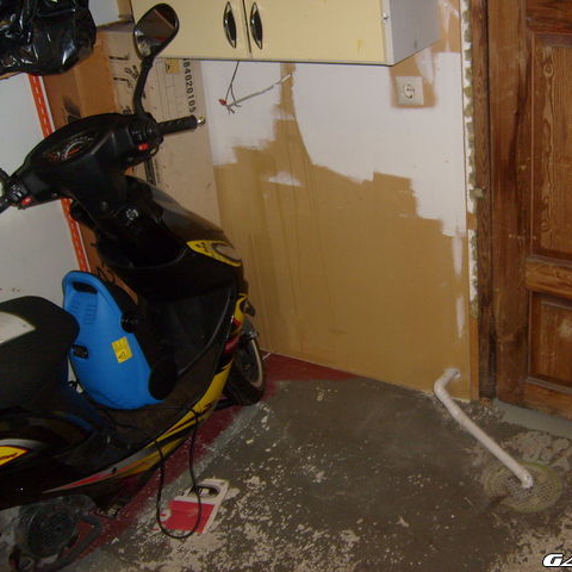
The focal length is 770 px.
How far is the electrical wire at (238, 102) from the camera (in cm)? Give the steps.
Endpoints: (224, 108), (291, 70)
Actual size: about 24.3 cm
Size in pixels = sqrt((291 - 224)^2 + (108 - 70)^2) = 77 px
Depth = focal length * actual size / size in pixels = 770 * 24.3 / 77 = 243.0 cm
